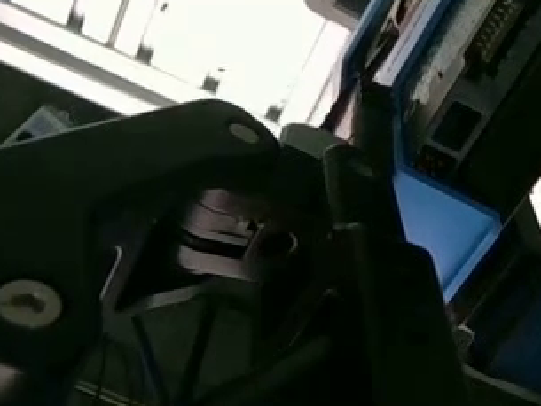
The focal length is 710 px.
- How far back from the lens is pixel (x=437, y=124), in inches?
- Roughly 4.5 in from the viewpoint.
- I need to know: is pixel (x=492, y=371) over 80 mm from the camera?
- yes
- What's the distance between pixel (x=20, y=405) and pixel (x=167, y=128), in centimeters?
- It comes to 4.8 cm.
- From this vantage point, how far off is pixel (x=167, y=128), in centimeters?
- Looks like 10.4 cm.
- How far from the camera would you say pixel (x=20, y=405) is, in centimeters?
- 6.6 cm, roughly.
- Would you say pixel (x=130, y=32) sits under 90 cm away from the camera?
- yes
